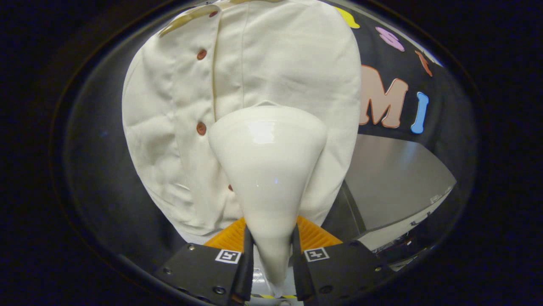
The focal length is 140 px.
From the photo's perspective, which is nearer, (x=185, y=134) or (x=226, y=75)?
(x=226, y=75)

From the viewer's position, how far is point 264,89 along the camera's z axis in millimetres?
102

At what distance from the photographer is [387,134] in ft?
1.556

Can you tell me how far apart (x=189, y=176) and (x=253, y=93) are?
12.9cm

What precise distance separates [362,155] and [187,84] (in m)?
0.340

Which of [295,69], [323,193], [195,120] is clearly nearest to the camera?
[295,69]

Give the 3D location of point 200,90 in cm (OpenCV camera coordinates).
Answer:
(-7.0, -7.1, 10.0)

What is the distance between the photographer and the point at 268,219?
100 millimetres

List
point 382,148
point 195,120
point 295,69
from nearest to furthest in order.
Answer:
point 295,69 → point 195,120 → point 382,148

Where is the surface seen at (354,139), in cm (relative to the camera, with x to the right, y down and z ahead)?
(8.1, -2.0, 12.3)

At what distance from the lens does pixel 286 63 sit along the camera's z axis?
8.9 cm

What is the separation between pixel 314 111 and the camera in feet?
0.364

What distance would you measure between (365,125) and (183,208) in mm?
650

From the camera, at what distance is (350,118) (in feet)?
0.365

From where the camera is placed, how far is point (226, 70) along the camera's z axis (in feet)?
0.303

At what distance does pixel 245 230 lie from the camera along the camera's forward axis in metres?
0.104

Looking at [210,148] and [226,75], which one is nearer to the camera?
[226,75]

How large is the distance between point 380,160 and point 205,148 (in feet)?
1.064

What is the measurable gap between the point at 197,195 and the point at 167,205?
0.106 m

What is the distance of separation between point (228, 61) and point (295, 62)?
6.0 cm

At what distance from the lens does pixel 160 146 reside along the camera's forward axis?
0.415 ft

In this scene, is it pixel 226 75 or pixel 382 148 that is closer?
pixel 226 75

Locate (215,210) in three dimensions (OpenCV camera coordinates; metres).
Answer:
(-0.082, 0.084, 0.161)
